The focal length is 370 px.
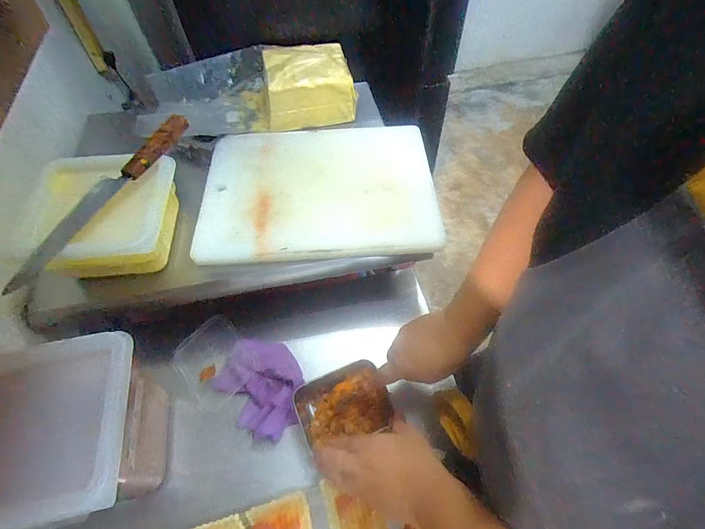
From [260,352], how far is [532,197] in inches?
17.65

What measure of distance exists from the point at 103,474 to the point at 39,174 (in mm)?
421

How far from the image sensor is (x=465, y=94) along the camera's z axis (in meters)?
2.060

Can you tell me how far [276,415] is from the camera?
55.2cm

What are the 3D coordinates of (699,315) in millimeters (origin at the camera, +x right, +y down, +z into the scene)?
(158, 23, 166)

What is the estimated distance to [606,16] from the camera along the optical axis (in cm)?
204.7

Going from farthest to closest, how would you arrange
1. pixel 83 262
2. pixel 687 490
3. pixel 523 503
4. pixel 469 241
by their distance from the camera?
1. pixel 469 241
2. pixel 83 262
3. pixel 523 503
4. pixel 687 490

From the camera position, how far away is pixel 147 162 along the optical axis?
1.751 ft

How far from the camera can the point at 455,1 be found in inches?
30.95

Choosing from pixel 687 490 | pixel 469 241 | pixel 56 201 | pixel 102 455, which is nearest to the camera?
pixel 687 490

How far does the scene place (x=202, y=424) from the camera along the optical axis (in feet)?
1.888

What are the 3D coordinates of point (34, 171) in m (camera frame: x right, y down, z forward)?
(-0.454, -0.133, 0.522)

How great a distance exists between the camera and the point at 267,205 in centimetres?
61.8

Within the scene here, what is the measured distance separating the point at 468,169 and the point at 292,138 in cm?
134.4

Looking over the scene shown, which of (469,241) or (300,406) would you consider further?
(469,241)

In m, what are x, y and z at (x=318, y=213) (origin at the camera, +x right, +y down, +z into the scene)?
(-0.055, -0.083, 0.599)

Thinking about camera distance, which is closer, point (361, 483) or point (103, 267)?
point (361, 483)

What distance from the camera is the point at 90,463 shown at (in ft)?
1.249

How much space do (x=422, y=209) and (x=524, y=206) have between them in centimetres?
20.5

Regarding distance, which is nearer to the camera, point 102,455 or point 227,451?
point 102,455

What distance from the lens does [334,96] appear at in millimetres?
708

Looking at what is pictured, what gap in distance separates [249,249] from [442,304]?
41.87 inches

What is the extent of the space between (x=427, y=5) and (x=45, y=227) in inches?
30.89
